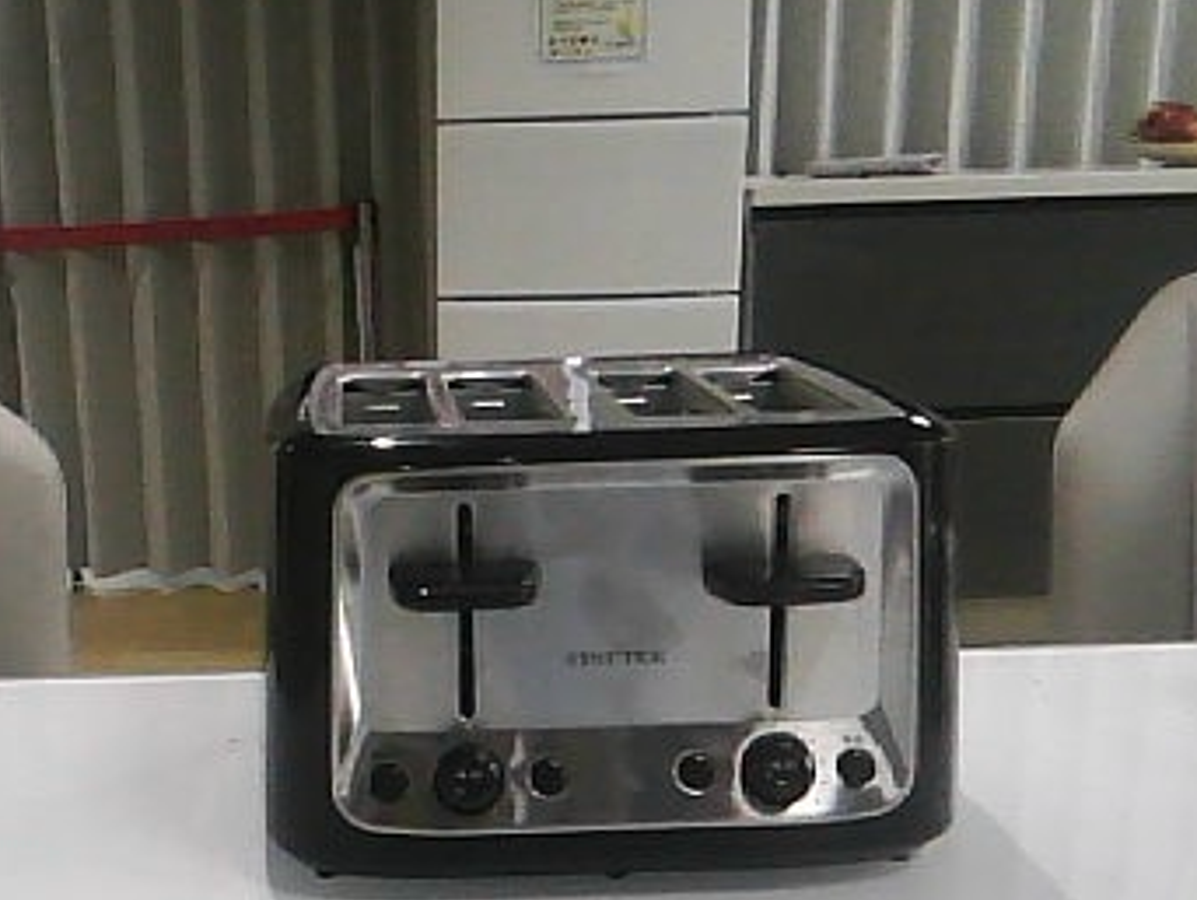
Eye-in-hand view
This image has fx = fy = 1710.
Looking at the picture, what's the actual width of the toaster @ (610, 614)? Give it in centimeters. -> About 25.2 cm.
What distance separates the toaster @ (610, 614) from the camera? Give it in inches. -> The camera is 24.8 in from the toaster @ (610, 614).
